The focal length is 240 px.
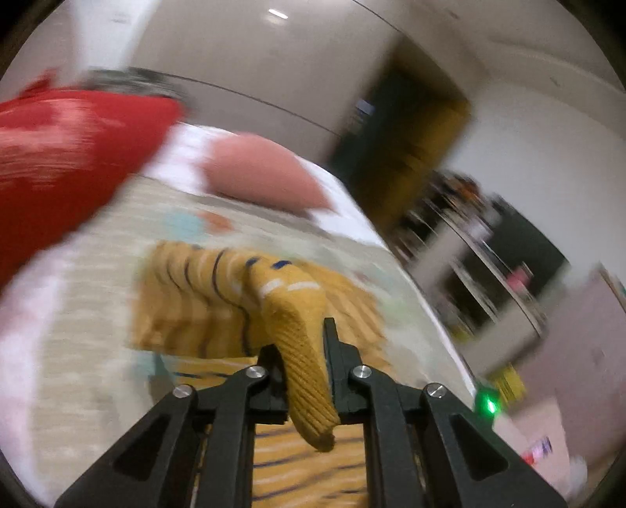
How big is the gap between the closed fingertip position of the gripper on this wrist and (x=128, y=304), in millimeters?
297

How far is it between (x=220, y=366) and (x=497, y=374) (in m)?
1.796

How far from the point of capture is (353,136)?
3012mm

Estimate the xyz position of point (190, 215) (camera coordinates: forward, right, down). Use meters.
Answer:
(0.477, -0.263, -0.103)

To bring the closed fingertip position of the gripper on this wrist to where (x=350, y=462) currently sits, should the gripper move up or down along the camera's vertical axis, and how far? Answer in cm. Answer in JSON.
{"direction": "down", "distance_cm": 22.4}

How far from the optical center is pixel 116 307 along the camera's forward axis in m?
0.253

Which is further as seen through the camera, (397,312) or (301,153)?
(301,153)

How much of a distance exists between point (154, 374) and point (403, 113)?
3.776 meters

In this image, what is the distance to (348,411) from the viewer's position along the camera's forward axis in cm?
6.2

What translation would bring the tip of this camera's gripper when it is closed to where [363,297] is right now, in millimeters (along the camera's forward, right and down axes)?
(395, 119, 45)

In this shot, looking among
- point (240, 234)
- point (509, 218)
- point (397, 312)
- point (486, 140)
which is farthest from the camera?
point (486, 140)

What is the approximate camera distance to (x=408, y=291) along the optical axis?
71.6 cm

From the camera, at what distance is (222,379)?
0.255m

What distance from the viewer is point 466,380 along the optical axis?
1.680 ft

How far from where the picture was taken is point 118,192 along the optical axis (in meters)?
0.390

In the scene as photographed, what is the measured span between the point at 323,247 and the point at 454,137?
8.808 ft

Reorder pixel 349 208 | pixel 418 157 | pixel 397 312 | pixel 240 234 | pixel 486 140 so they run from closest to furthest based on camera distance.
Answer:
pixel 240 234 → pixel 397 312 → pixel 349 208 → pixel 486 140 → pixel 418 157

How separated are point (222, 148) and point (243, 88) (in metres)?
1.576

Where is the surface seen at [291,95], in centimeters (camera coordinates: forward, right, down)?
(173.6, -16.4, -145.5)

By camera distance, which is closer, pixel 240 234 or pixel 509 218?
pixel 240 234

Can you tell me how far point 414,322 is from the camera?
0.600 metres

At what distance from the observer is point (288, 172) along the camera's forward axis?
64.6 cm

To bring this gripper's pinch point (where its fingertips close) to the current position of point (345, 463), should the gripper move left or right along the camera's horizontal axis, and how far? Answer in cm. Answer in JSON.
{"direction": "right", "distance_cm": 4.6}

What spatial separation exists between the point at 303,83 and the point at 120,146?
6.270ft

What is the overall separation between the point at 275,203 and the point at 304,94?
1703 millimetres

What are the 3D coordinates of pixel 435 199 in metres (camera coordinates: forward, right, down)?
(2.191, 1.300, -0.645)
